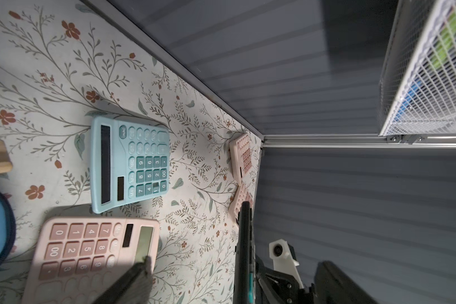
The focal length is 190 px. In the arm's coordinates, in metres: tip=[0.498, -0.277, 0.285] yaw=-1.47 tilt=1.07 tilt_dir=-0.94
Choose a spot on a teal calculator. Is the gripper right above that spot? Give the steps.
Teal calculator: at (129, 170)
Spot straight below the gripper: (52, 206)
Error right in the image ≈ 0.083 m
Error up in the image ≈ 0.040 m
Image right, in the arm's axes = (cos(yaw), sin(yaw)) = (cos(-1.47), sin(-1.47)) = (0.101, -0.995)
Image up, in the arm's axes = (-sin(yaw), cos(yaw)) = (0.995, 0.101)
Move = error right · image right + error up · image up = 0.083 · (0.101, -0.995) + 0.040 · (0.995, 0.101) = (0.048, -0.079) m
Goal = tip + move = (0.498, -0.277) + (0.048, -0.079) = (0.546, -0.356) m
Distance to move = √(0.048² + (-0.079)²) = 0.092 m
Lined up (within 0.02 m)? 0.092 ≥ 0.02, so no
